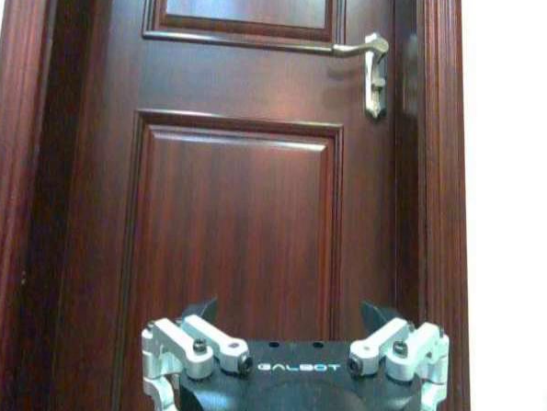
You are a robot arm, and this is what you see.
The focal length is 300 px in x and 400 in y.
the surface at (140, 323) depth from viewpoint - 58.4 centimetres
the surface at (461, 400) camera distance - 47.0 centimetres
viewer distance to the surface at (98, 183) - 60.8 centimetres
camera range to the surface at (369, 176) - 63.3 centimetres
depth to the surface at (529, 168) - 54.9 centimetres
